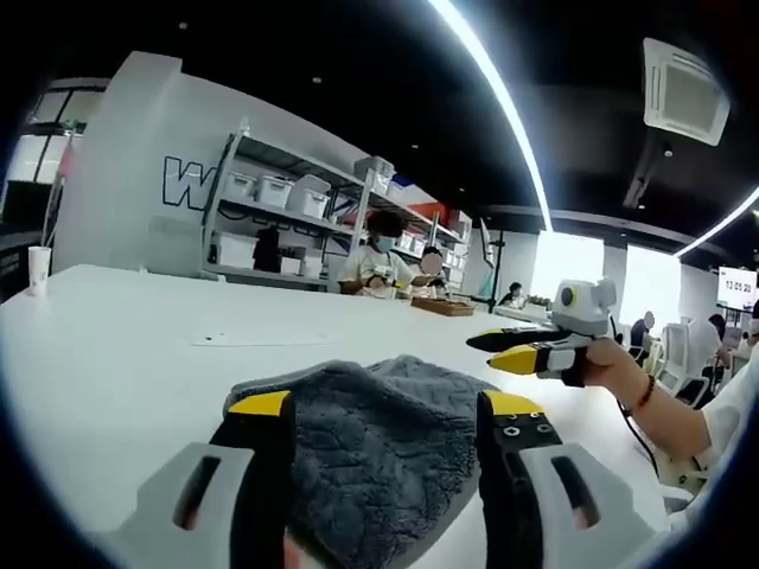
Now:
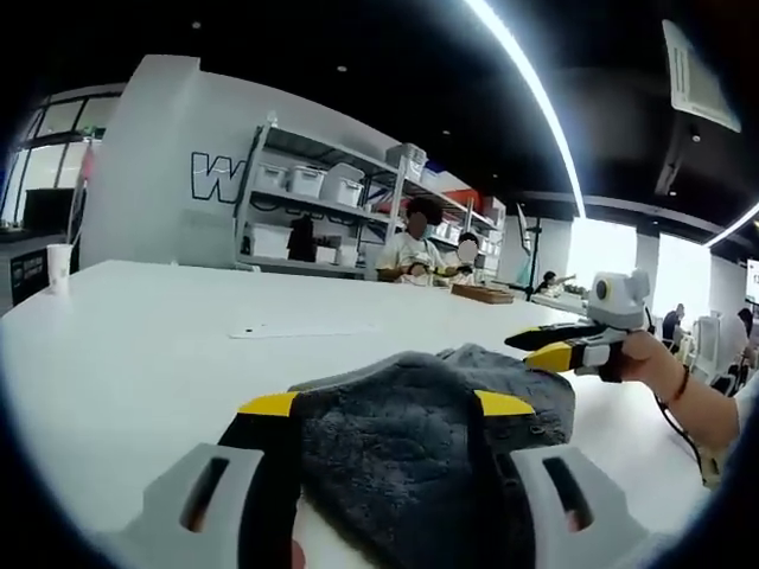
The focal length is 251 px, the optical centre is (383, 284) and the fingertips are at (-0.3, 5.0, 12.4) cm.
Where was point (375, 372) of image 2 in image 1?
[304, 376]
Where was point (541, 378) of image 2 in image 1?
[469, 388]
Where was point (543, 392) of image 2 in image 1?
[464, 401]
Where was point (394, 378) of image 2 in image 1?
[321, 382]
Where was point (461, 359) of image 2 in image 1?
[394, 369]
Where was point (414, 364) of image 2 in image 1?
[339, 371]
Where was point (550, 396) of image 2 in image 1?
[470, 404]
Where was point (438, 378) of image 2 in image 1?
[360, 384]
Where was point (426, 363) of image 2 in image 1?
[350, 370]
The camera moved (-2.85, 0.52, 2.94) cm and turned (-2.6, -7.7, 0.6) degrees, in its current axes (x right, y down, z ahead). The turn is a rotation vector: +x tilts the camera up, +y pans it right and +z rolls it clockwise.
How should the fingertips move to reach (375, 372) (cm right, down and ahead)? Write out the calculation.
In image 1: (304, 376)
Lens distortion: too large to triangulate
Depth by eye ≈ 15.8 cm
Right of the camera ≈ -0.6 cm
Down from the camera ≈ 5.8 cm
Offset = (right, down, depth) - fingertips = (-0.6, 5.8, 15.8) - (-0.3, 5.0, 12.4) = (-0.3, 0.8, 3.4) cm
Would the fingertips close on that exact spot? no
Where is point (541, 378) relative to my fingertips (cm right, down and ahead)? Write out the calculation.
In image 1: (469, 388)
Lens distortion: too large to triangulate
Depth by eye ≈ 18.9 cm
Right of the camera ≈ 14.8 cm
Down from the camera ≈ 8.9 cm
Offset = (right, down, depth) - fingertips = (14.8, 8.9, 18.9) - (-0.3, 5.0, 12.4) = (15.1, 3.9, 6.5) cm
Would the fingertips close on that exact spot? no
